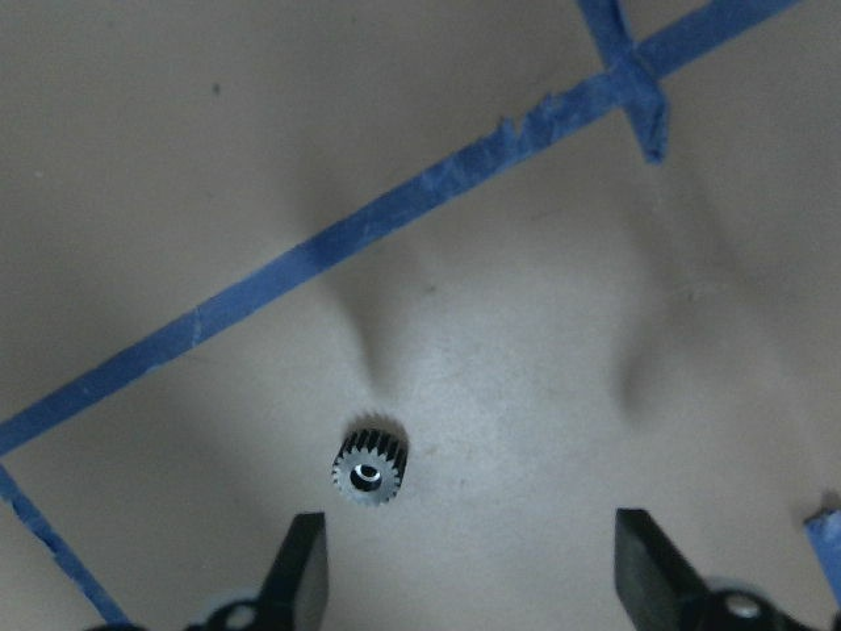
How far in front of the end effector tip, along its axis, is the small silver toothed bearing gear (millimetres)? Return JSON.
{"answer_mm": 31}
Gripper needs to face the small silver toothed bearing gear. What's the shift across and up/down (millimetres)? Return JSON. Count right and down as positive.
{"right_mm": -28, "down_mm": -7}
